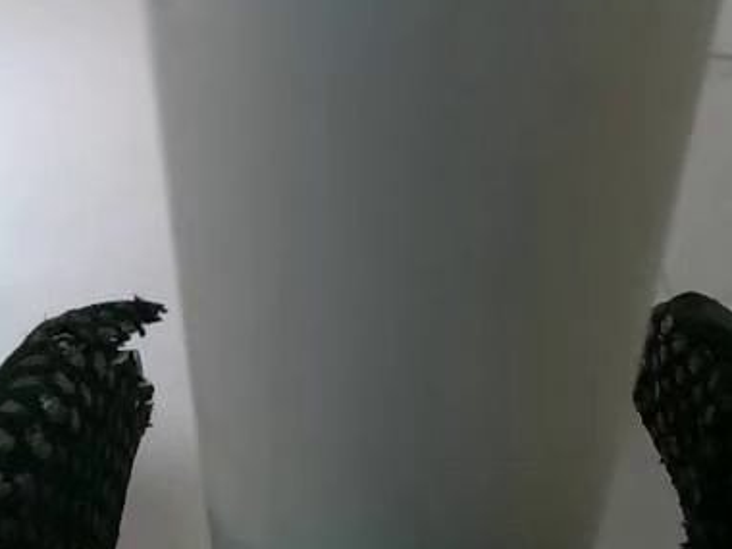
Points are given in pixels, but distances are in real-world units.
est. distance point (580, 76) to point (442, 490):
0.035 m.
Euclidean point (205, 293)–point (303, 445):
0.014 m.
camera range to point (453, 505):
0.064 m.
